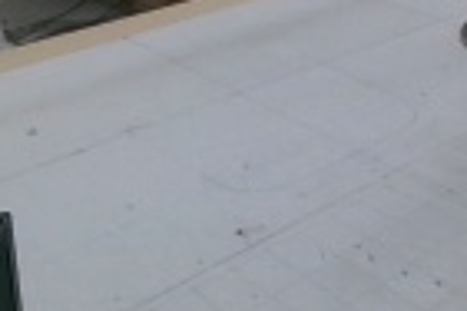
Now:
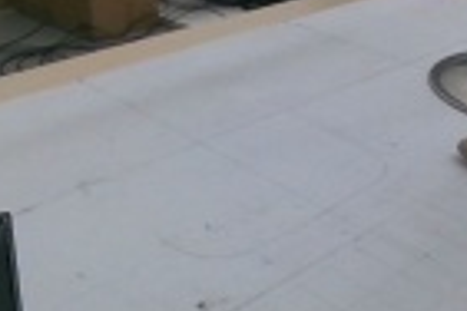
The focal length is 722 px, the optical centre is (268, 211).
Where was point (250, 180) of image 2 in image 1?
[285, 125]
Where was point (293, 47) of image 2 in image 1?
[328, 7]
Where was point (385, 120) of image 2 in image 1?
[417, 72]
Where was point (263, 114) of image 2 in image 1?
[299, 67]
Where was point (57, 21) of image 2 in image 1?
out of view
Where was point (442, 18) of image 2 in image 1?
out of view
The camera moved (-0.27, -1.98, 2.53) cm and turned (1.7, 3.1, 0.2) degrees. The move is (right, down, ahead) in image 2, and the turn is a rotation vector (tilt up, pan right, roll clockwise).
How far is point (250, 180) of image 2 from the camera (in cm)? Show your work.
Same point in image 1: (285, 125)
Lens distortion: small
Corrected for the turn = (285, 125) rotated by (-1.7, -3.1, -0.2) degrees = (246, 147)
Disparity in y = 147 - 180 = -33 px
Pixels from centre = 147 - 211 = -64 px
Depth = (focal length * move down - pixels from centre * move ahead) / disparity = (722 * (-1.98) - (-64) * 2.53) / (-33) = (-1429.56 - (-161.92)) / (-33) = -1267.64 / (-33) = 38.4 cm
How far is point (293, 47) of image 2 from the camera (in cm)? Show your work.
Same point in image 1: (328, 7)
Lens distortion: small
Corrected for the turn = (328, 7) rotated by (-1.7, -3.1, -0.2) degrees = (288, 30)
Disparity in y = 30 - 47 = -17 px
Pixels from centre = 30 - 211 = -181 px
Depth = (focal length * move down - pixels from centre * move ahead) / disparity = (722 * (-1.98) - (-181) * 2.53) / (-17) = (-1429.56 - (-457.93)) / (-17) = -971.63 / (-17) = 57.2 cm
